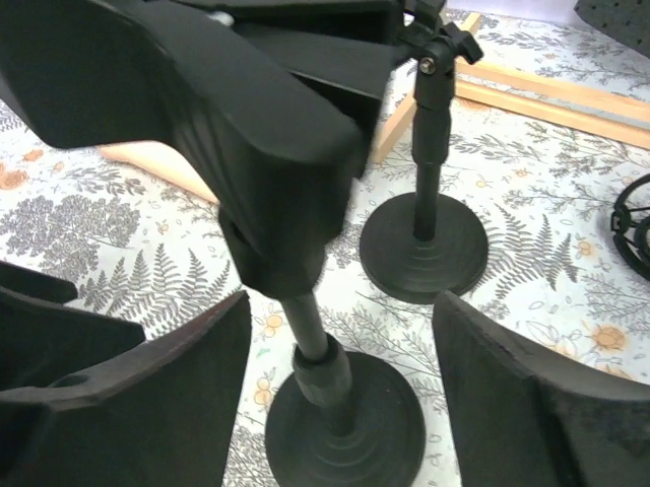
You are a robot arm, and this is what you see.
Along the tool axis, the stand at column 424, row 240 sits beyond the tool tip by 16 cm.
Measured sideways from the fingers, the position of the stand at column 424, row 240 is 7 cm right.
